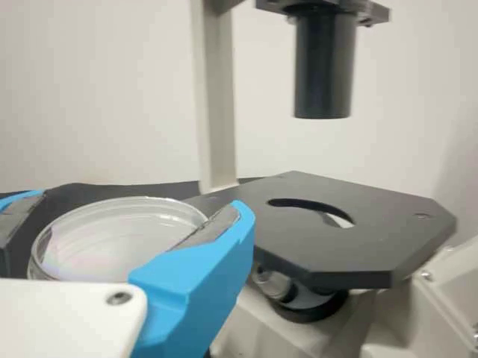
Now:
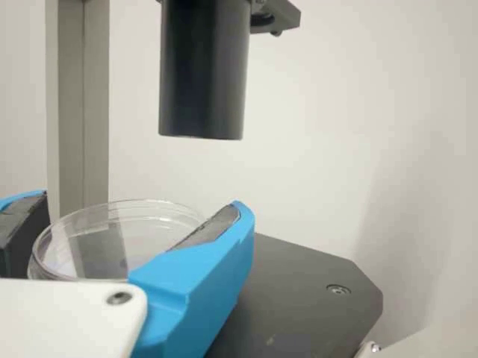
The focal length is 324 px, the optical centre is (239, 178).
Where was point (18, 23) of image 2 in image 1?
[125, 60]
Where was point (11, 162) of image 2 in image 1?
[121, 174]
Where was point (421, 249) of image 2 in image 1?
out of view
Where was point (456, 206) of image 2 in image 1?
out of view
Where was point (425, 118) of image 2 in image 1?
out of view
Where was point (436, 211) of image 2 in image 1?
out of view
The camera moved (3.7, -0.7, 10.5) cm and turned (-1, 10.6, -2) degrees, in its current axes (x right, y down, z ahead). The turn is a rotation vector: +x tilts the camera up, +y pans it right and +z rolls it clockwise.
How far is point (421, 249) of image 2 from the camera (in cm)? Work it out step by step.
In image 1: out of view, so can't triangulate
Depth by eye ~ 63.2 cm
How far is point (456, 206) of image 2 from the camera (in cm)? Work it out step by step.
In image 1: out of view, so can't triangulate
Depth by eye ~ 59.9 cm
